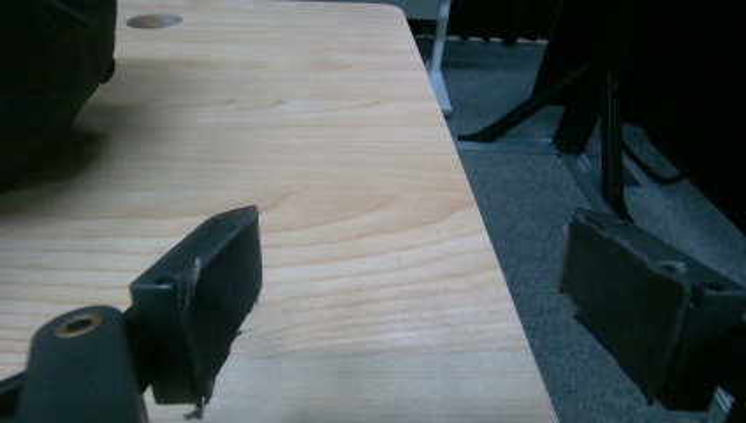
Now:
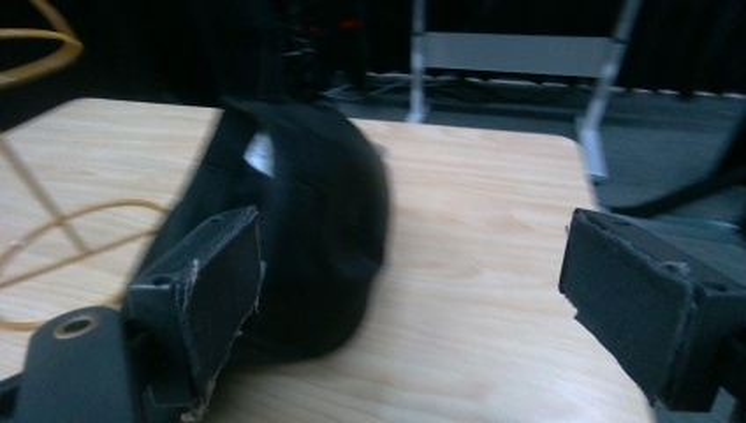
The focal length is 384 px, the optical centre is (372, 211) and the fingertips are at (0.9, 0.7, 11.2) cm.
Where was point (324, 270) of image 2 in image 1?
out of view
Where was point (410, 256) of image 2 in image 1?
[197, 98]
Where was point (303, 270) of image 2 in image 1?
out of view
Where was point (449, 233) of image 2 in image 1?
[252, 76]
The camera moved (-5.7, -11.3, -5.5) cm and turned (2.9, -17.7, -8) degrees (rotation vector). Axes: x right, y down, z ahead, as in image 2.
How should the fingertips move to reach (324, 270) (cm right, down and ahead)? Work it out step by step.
Match in image 1: out of view, so can't triangulate
Depth: about 20.3 cm
Right of the camera = (x - centre x) * depth / focal length = (324 - 372) * 20.3 / 384 = -2.5 cm
Down from the camera = (y - centre y) * depth / focal length = (270 - 211) * 20.3 / 384 = 3.1 cm
From the fingertips = (right, down, depth) - fingertips = (-2.5, 3.1, 20.3) - (0.9, 0.7, 11.2) = (-3.4, 2.4, 9.1) cm
Would closing now pinch that exact spot? no
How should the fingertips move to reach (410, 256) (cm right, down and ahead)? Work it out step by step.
Match in image 1: (197, 98)
Lens distortion: small
Corrected for the turn = (197, 98) rotated by (-2.9, 17.7, 8) degrees = (341, 114)
Disparity in y = 114 - 256 = -142 px
Pixels from centre = 114 - 211 = -97 px
Depth = (focal length * move down - pixels from centre * move ahead) / disparity = (384 * (-11.3) - (-97) * (-5.5)) / (-142) = (-4339.2 - 533.5) / (-142) = -4872.7 / (-142) = 34.3 cm
Right of the camera = (x - centre x) * depth / focal length = (410 - 372) * 34.3 / 384 = 3.4 cm
Down from the camera = (y - centre y) * depth / focal length = (256 - 211) * 34.3 / 384 = 4.0 cm
From the fingertips = (right, down, depth) - fingertips = (3.4, 4.0, 34.3) - (0.9, 0.7, 11.2) = (2.5, 3.3, 23.1) cm
Would closing now pinch that exact spot? no
